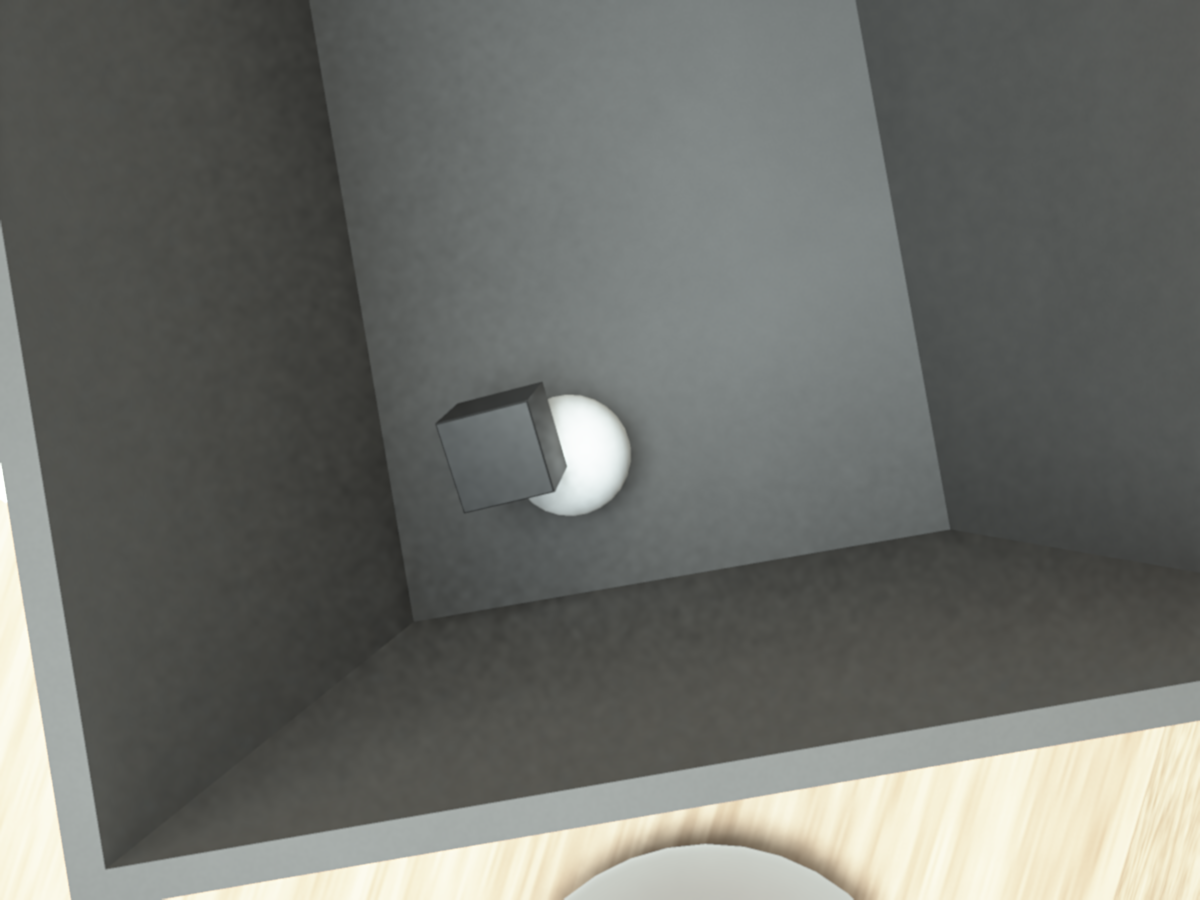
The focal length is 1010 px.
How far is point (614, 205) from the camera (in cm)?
35.3
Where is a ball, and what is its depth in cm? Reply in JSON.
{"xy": [587, 456], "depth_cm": 31.3}
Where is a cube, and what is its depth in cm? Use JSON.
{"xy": [502, 447], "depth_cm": 28.3}
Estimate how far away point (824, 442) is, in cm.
35.1
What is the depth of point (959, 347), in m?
0.31
